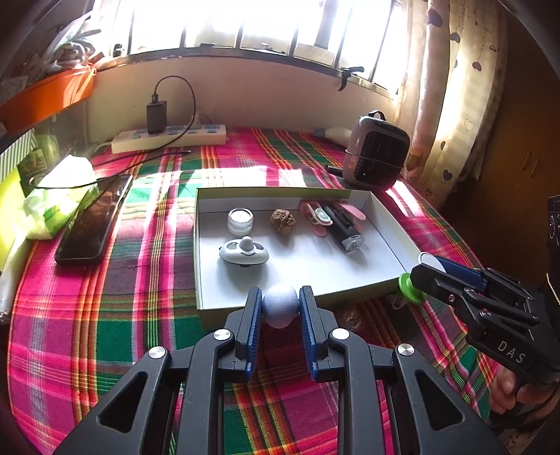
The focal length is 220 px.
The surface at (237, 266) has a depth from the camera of 199 mm.
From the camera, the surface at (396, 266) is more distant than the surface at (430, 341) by 68 mm.
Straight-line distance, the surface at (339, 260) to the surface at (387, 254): 78 mm.
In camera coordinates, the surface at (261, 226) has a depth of 244 mm.
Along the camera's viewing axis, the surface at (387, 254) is 255 mm out.
